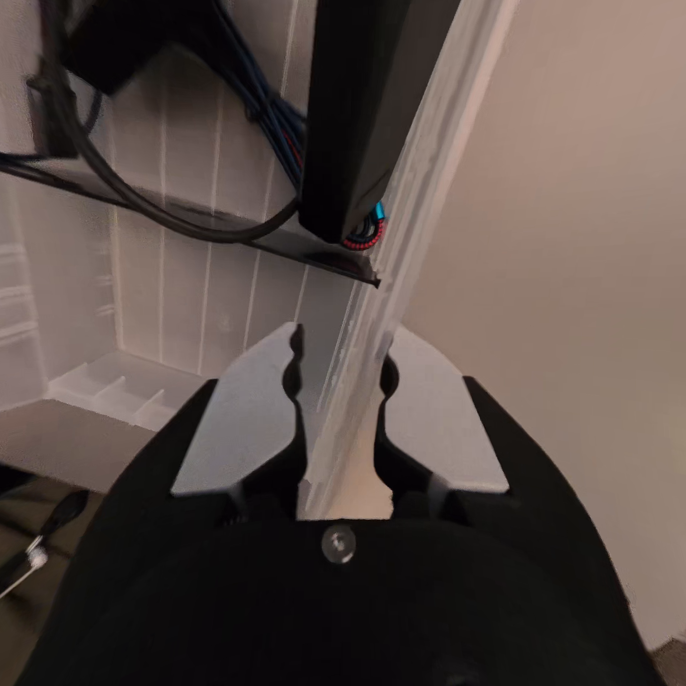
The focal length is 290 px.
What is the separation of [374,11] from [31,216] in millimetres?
207

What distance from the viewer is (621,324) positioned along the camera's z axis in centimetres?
18.3

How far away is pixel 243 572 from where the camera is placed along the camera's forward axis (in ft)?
0.153

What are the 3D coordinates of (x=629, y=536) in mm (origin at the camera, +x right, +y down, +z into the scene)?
(244, 165, 245)

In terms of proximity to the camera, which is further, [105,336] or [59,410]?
[59,410]

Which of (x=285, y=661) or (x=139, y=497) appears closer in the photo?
(x=285, y=661)

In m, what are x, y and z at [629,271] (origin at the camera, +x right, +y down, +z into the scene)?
(0.171, -0.043, 0.172)

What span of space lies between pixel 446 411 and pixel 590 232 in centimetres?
16.5

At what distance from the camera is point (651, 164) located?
0.497ft

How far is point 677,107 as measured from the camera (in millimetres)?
142

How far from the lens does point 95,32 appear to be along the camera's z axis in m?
0.119

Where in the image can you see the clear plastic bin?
[208,297]

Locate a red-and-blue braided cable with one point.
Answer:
(380, 212)

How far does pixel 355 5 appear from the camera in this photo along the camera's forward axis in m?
0.066

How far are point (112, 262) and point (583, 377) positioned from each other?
0.349 meters

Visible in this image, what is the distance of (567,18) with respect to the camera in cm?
13.5

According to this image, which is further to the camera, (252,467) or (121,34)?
(121,34)

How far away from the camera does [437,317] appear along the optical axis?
0.652ft

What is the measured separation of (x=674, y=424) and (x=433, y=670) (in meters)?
0.278

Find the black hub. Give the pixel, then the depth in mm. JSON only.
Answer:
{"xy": [352, 111], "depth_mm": 84}
